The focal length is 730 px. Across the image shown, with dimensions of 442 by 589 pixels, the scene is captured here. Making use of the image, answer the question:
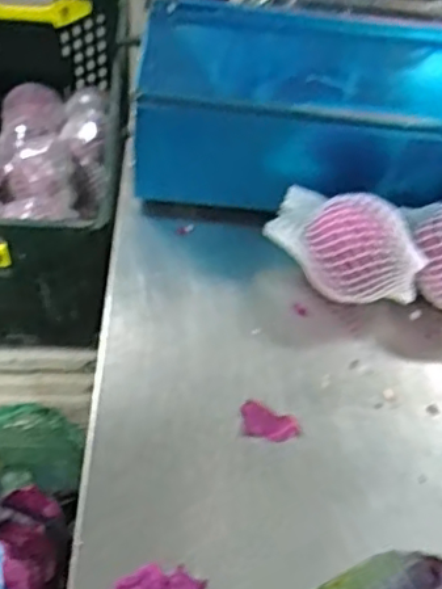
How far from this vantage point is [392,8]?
38.86 inches

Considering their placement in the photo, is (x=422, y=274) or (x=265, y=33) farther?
(x=265, y=33)

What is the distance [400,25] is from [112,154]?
408 millimetres

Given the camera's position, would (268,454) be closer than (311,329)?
Yes

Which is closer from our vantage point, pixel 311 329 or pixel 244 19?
pixel 311 329

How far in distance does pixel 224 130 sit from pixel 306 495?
422 millimetres

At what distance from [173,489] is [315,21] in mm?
596

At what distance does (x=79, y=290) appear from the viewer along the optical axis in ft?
3.33

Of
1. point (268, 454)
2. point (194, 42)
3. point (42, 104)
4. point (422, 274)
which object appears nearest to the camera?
point (268, 454)

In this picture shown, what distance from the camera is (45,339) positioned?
1158mm

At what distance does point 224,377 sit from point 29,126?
781 mm

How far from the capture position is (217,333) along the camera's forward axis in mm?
833

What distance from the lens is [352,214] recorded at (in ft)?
2.67

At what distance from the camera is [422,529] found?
0.72m

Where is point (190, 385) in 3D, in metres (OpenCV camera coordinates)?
(-0.033, 0.097, 0.784)

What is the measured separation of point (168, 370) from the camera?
79.3cm

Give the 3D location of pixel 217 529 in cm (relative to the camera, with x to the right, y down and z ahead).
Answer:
(-0.4, 22.2, 68.8)

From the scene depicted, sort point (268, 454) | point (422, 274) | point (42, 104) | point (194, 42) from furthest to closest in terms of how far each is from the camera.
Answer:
point (42, 104) > point (194, 42) > point (422, 274) > point (268, 454)

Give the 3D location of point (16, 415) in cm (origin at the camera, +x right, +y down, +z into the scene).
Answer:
(-24.1, 14.2, 85.0)

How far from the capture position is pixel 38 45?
1.40 meters

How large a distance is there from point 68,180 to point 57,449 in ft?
1.44

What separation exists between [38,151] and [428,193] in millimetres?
605

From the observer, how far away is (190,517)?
69.3 centimetres
